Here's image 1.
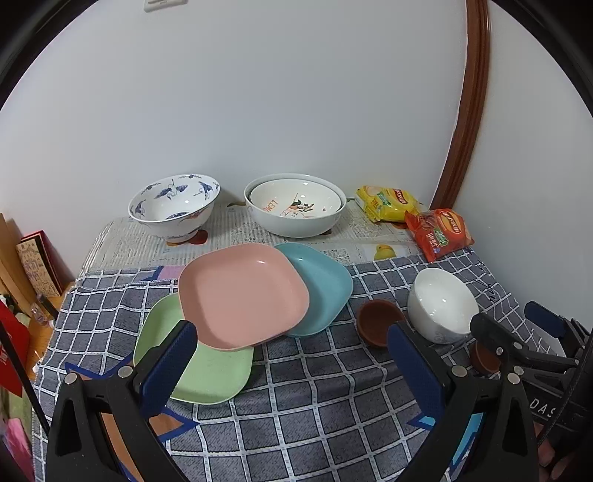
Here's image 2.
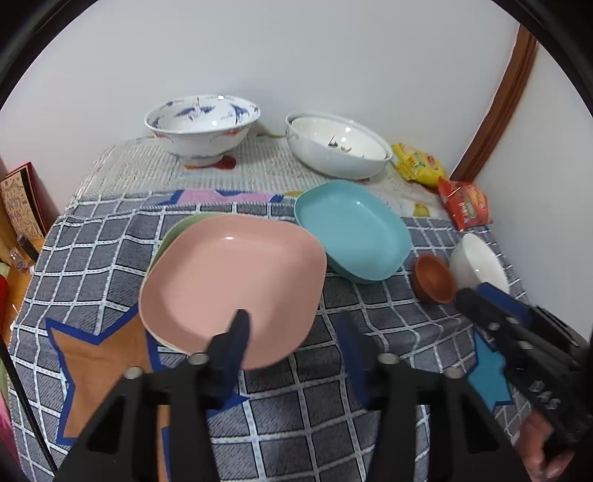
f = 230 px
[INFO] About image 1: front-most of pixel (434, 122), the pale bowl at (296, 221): The pale bowl at (296, 221)
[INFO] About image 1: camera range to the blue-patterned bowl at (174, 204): 436 mm
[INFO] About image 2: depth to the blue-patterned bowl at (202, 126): 344 mm
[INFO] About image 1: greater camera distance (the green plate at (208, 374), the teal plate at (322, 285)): The teal plate
